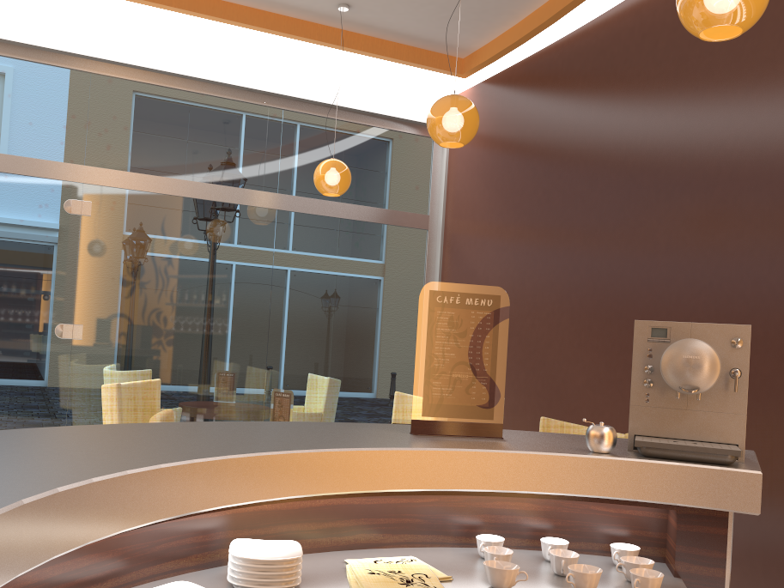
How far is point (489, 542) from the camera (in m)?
1.870
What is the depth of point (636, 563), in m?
1.746
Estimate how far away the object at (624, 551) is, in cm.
189.4
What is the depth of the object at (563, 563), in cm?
179.1
